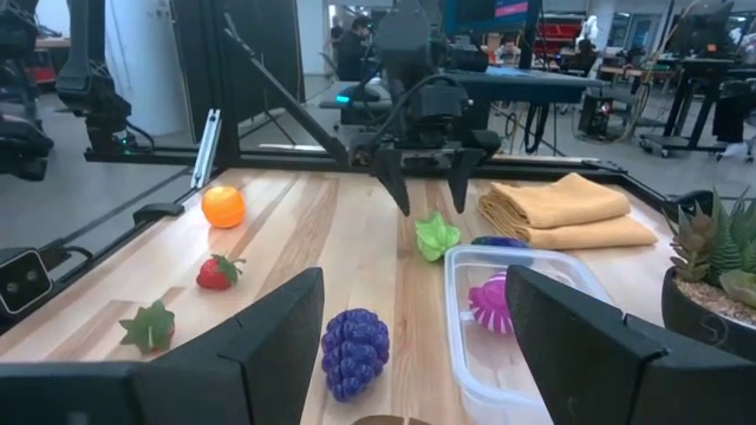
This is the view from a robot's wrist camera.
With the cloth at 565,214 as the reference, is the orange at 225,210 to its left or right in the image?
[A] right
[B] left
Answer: B
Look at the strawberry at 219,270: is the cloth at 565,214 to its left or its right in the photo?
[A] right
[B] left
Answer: A
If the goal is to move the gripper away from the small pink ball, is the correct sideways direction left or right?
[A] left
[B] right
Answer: A
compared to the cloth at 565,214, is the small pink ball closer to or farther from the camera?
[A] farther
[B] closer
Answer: B
